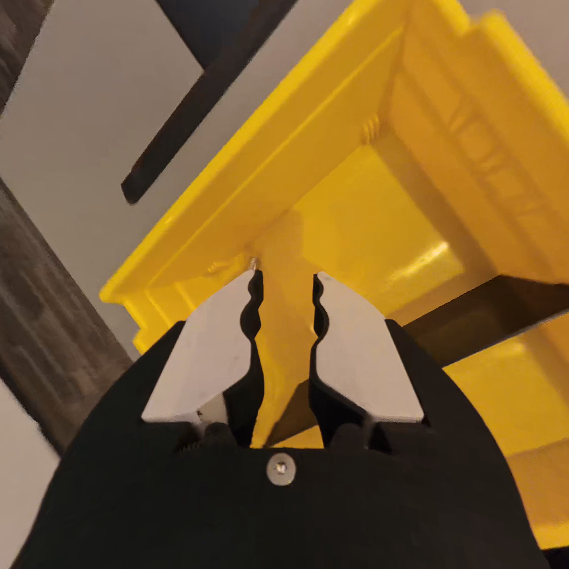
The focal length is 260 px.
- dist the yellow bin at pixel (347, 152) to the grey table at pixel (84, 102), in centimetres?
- Around 26.6 cm.
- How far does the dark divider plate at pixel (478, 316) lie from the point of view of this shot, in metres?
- Roughly 0.143 m from the viewpoint.
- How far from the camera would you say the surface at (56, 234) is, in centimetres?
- Roughly 30.8 cm from the viewpoint.
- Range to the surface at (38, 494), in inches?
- I'd say 63.6 in.
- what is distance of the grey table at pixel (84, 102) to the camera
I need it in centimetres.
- Close to 26.0 cm.
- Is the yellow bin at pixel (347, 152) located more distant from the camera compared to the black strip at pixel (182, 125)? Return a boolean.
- False
